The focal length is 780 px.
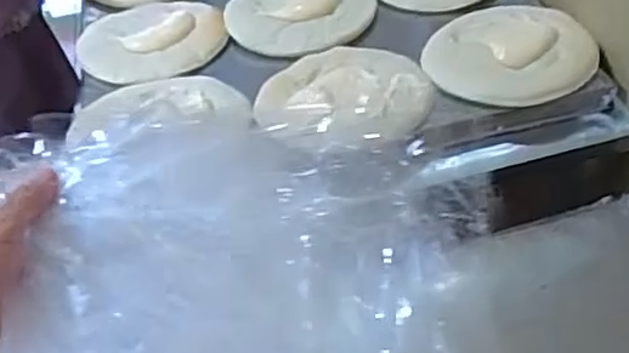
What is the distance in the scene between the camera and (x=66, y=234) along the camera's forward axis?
47.4cm

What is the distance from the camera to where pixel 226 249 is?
18.94 inches

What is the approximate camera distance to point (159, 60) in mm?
1025

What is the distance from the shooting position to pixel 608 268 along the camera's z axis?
0.77 m

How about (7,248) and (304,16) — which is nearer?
(7,248)

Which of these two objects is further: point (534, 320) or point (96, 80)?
point (96, 80)

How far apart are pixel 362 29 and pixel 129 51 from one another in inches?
12.23

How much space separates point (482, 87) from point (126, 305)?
548 mm

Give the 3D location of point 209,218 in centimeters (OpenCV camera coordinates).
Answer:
(-6.5, 2.6, 48.6)

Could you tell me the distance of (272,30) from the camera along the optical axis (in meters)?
1.03

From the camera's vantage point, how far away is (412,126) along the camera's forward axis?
33.68 inches

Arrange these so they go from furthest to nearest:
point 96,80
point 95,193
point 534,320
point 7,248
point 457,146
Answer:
point 96,80 > point 457,146 > point 534,320 > point 95,193 > point 7,248

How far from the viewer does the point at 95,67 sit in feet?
3.39

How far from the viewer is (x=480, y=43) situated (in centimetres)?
93.3

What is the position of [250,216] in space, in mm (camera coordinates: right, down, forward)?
(-40, 25, 494)

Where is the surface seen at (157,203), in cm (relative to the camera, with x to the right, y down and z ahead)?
(-9.8, 1.6, 48.8)

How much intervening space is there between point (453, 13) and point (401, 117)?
0.25m

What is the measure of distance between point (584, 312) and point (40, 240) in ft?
1.65

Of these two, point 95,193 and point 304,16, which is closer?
point 95,193

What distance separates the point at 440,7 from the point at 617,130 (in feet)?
0.98

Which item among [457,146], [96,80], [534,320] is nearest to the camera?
[534,320]

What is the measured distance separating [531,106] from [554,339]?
0.901ft

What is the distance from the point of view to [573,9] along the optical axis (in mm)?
1004
